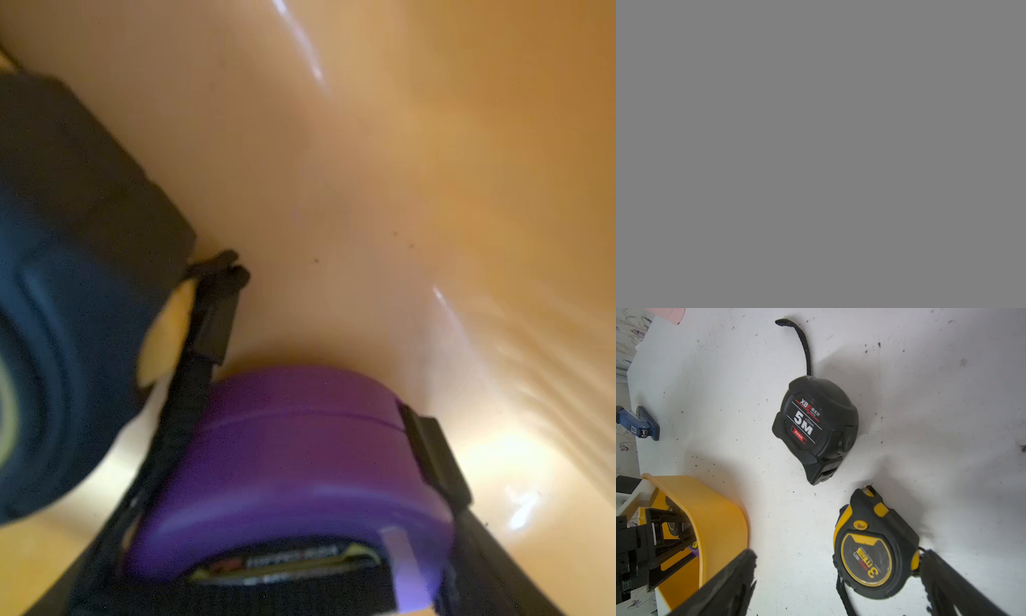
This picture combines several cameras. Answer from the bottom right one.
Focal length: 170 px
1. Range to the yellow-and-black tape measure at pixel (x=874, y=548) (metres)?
0.121 metres
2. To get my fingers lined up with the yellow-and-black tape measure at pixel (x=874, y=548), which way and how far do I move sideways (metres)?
0.028 metres to the right
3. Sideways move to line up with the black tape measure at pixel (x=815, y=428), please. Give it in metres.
0.015 metres to the left
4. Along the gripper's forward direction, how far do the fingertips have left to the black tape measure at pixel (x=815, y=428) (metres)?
0.066 metres
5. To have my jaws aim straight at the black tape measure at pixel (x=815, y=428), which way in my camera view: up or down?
up
